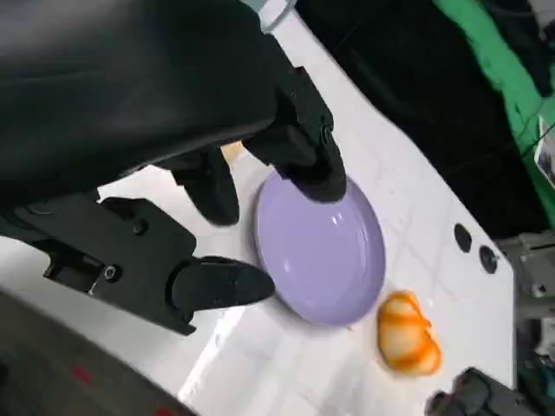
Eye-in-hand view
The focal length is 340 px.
Query: How far does the spot at pixel (81, 367) lie from the point of view of this shot?
a) 78.6 cm
b) 143.1 cm
Result: a
Query: Would the spot at pixel (84, 367) be farther from the viewpoint than the spot at pixel (470, 301)?
a) Yes
b) No
Result: a
Query: The spot at pixel (403, 20) further away than the spot at pixel (378, 287)?
a) Yes
b) No
Result: a
Query: Can you estimate how far the spot at pixel (470, 301) is from the spot at pixel (84, 367)?
a) 83.9 cm
b) 41.5 cm
Result: a
Query: Depth-wise, the spot at pixel (456, 66) or the spot at pixel (488, 360): which comes first?
a) the spot at pixel (488, 360)
b) the spot at pixel (456, 66)
Result: a
Query: distance the spot at pixel (403, 20) and the spot at pixel (488, 360)
a) 37.3 cm
b) 69.7 cm
Result: b
Query: What's the as-the-crow-flies distance from the spot at pixel (456, 66) to the spot at pixel (378, 287)?
a) 87.8 cm
b) 128.3 cm
c) 60.1 cm
Result: c
